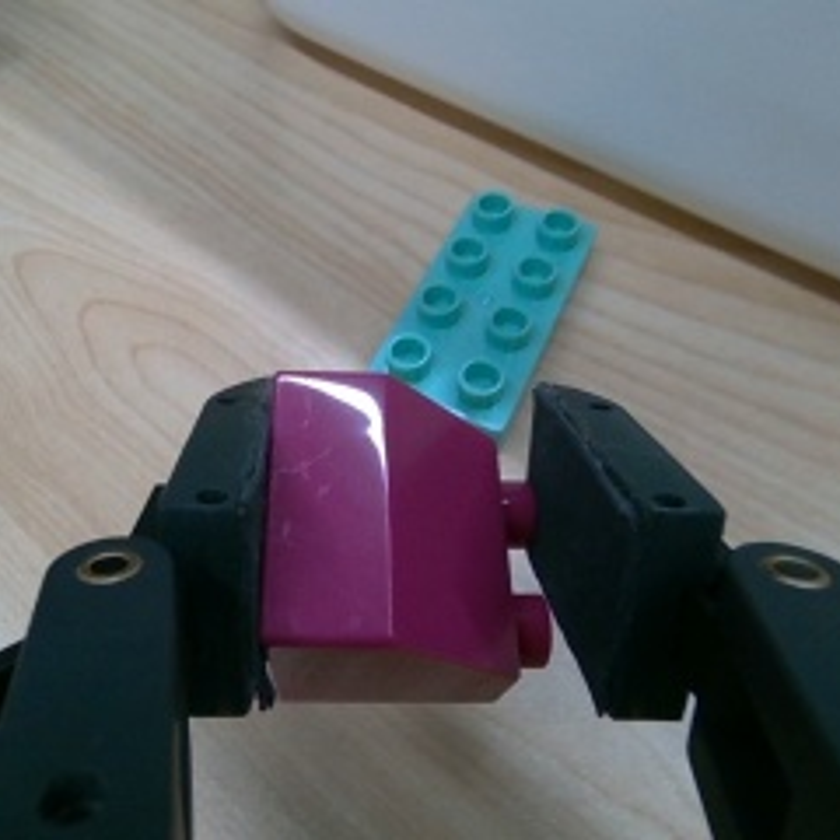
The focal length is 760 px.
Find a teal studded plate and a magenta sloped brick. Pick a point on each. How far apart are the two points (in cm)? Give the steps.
Teal studded plate: at (488, 306), depth ≈ 16.9 cm
Magenta sloped brick: at (376, 533), depth ≈ 8.5 cm
Gap in the image plane ≈ 4.7 cm
Depth gap = 16.9 − 8.5 = 8.4 cm
Distance = √(gap in the image plane² + depth gap²) = √(4.7² + 8.4²) = 9.6 cm
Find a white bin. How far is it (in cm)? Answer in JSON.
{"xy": [740, 120], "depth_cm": 15.6}
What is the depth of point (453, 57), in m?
0.198
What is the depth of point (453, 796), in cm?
12.5
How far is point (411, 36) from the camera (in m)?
0.202
